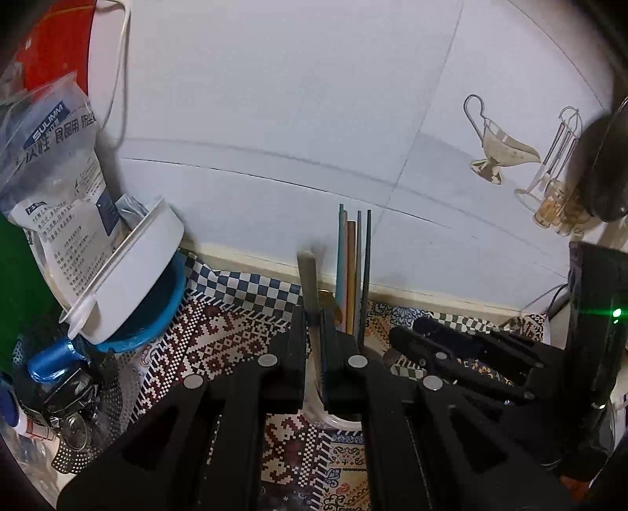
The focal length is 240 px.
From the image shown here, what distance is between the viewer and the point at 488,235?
10.55 inches

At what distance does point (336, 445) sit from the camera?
8.60 inches

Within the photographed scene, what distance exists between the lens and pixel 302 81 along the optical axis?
0.18m

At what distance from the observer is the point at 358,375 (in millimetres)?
72

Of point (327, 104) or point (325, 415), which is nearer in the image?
point (325, 415)

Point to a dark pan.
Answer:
[605, 169]

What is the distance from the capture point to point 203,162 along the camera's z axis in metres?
0.24

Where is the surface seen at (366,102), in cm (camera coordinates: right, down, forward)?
(4.8, -13.8, 18.6)

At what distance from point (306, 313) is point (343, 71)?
199mm

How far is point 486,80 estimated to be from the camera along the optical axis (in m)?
0.14

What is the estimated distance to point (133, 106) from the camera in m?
0.19

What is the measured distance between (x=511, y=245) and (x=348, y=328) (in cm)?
28.2

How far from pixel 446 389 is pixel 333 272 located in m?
0.28

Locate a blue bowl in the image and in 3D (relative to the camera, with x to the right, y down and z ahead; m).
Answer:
(171, 292), at (-0.174, 0.048, 0.255)

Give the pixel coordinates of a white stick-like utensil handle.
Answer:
[308,281]

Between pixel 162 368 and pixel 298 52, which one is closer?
pixel 298 52

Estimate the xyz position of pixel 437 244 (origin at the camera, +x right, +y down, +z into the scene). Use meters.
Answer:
(0.162, -0.012, 0.291)

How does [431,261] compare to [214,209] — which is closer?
[214,209]

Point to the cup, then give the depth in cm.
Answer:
[338,421], 16.9 cm

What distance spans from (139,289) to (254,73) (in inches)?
8.53

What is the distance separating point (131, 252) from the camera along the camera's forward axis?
0.508 ft

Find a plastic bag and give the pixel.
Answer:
[55, 157]
